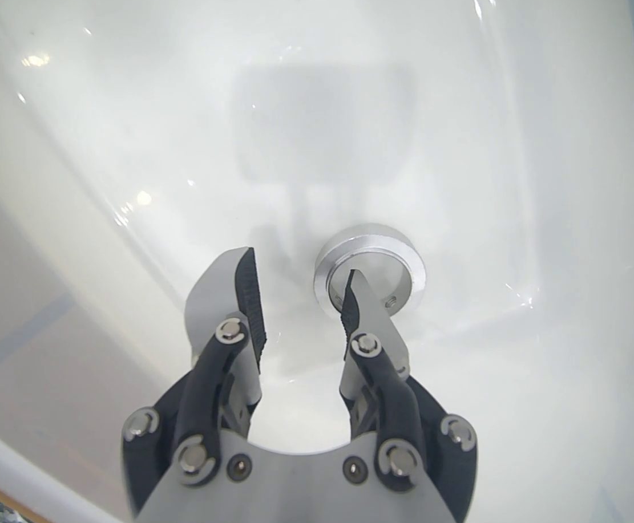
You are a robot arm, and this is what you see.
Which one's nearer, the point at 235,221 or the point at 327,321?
The point at 235,221.
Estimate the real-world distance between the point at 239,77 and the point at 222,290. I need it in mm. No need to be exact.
80 millimetres.
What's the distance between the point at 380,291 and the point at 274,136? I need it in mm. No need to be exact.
83 millimetres.
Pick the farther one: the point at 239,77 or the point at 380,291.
The point at 380,291.
